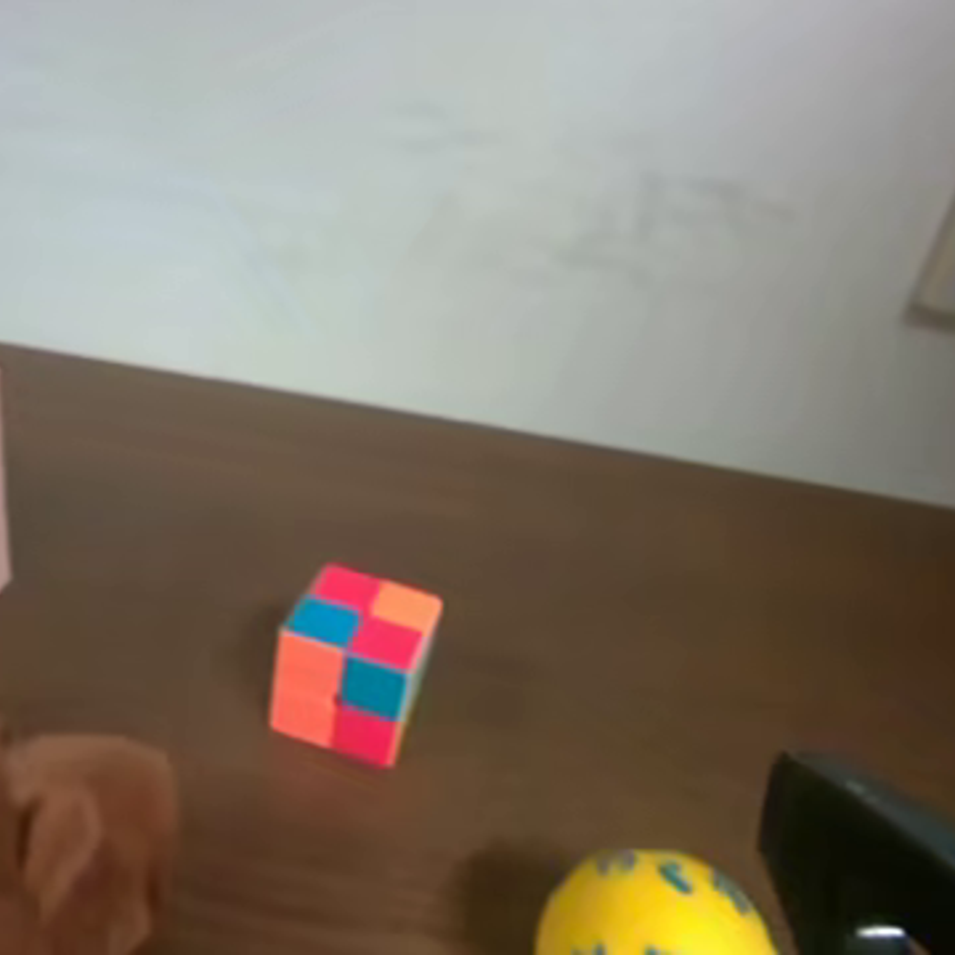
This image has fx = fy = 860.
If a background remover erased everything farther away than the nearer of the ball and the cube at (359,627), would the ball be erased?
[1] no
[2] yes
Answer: 1
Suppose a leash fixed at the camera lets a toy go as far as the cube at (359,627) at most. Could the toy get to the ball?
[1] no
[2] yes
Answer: 2
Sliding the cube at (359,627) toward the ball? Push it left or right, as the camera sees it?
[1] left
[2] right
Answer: 2
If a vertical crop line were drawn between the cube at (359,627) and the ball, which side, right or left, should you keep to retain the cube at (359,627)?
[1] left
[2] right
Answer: 1
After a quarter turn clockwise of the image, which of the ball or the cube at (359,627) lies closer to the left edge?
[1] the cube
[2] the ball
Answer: 2
